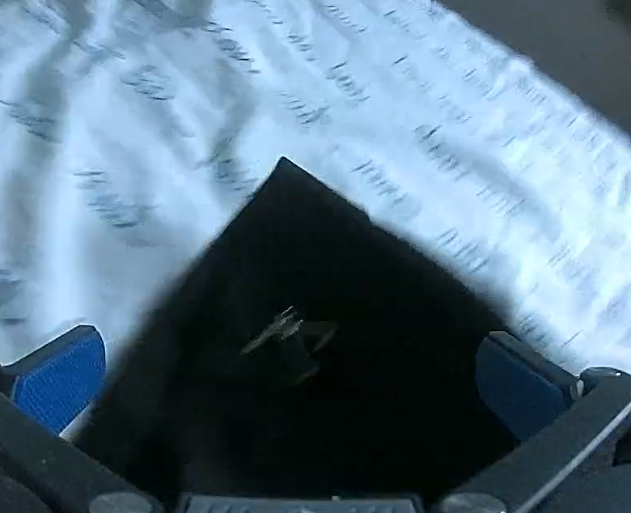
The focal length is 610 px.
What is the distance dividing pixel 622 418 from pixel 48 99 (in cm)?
24.1

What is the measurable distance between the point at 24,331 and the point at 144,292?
0.048 meters

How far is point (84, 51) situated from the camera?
0.264 m

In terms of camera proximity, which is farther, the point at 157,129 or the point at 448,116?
the point at 448,116

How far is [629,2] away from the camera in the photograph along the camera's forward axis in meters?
1.129

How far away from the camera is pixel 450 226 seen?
1.064 feet

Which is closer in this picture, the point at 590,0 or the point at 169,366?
the point at 169,366

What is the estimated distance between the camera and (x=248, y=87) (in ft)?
0.996

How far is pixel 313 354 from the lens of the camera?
0.228 m

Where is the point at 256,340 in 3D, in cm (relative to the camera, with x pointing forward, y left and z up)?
(22.5, 2.2, -3.2)

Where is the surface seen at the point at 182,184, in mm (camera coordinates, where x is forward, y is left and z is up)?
(249, 56, 30)

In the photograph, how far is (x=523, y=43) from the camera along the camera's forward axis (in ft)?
4.284

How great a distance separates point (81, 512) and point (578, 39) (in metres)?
1.431

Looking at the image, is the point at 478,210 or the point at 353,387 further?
the point at 478,210

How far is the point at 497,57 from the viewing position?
0.492 metres

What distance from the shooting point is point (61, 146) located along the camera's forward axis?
0.743 ft

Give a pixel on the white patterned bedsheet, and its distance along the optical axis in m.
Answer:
(0, 167), 0.208 m
